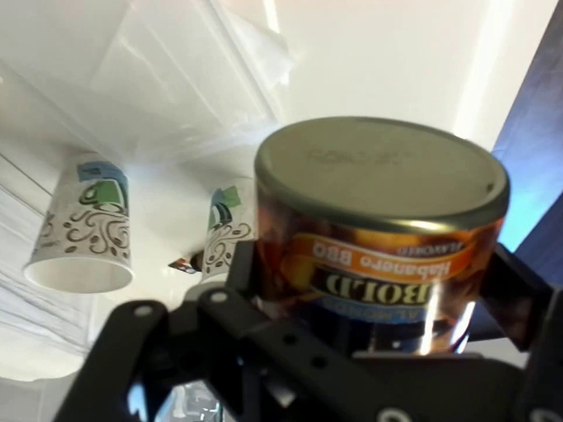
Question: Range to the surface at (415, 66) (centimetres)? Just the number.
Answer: 35.2

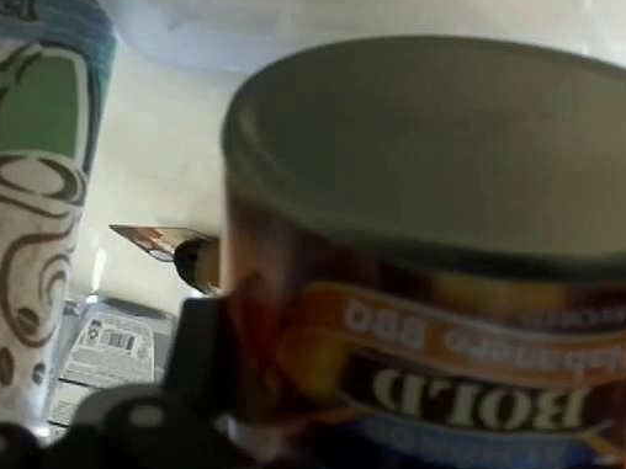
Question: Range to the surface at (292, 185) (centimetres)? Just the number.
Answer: 11.3

